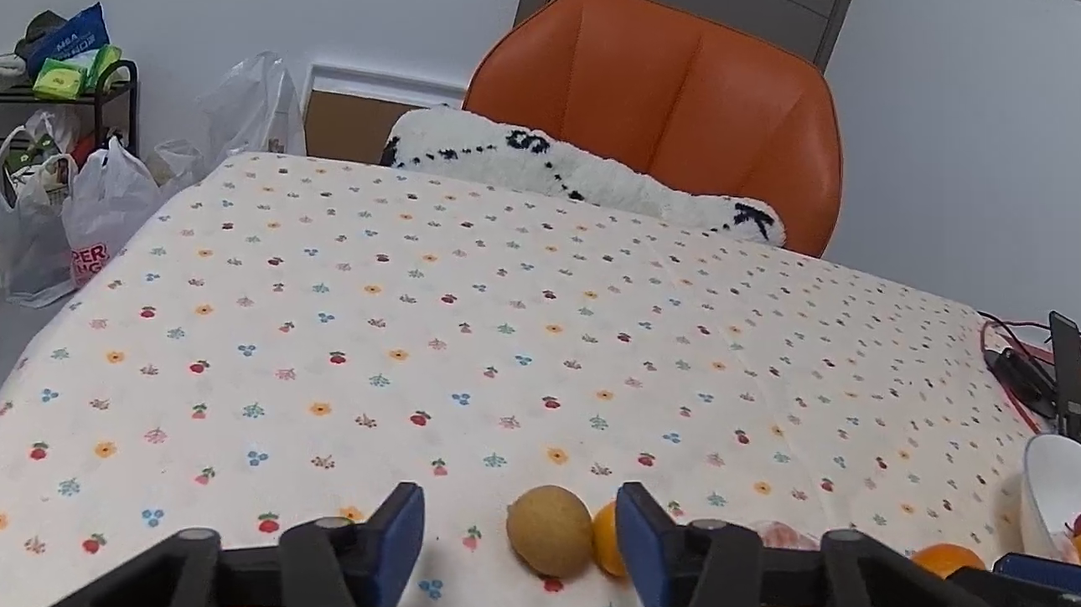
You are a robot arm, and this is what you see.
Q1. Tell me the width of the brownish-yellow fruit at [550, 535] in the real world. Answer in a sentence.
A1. In reality, the brownish-yellow fruit at [550, 535] is 2.5 centimetres wide.

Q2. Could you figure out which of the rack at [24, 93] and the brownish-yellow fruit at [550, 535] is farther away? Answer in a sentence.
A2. Out of the rack at [24, 93] and the brownish-yellow fruit at [550, 535], the one further from the camera is the rack.

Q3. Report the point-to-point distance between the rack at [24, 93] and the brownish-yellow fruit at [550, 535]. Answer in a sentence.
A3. The straight-line distance between the rack at [24, 93] and the brownish-yellow fruit at [550, 535] is 175.5 centimetres.

